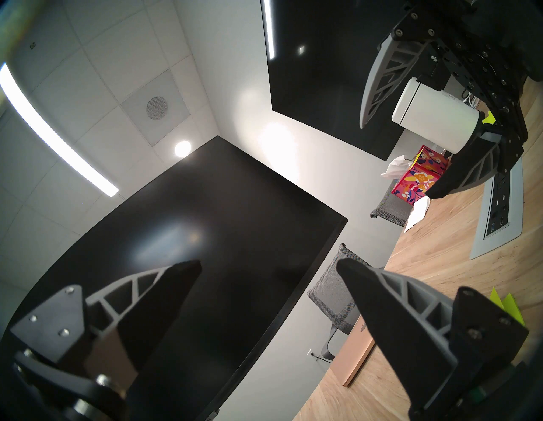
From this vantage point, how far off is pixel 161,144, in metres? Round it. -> Around 2.16 m.
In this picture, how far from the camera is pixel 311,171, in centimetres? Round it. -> Pixel 311,171 sits about 214 cm away.
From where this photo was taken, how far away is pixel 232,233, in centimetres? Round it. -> 36 cm.
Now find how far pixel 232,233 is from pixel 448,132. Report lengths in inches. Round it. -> roughly 28 in
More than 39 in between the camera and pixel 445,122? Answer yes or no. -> no
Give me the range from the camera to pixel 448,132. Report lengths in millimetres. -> Approximately 552 mm.
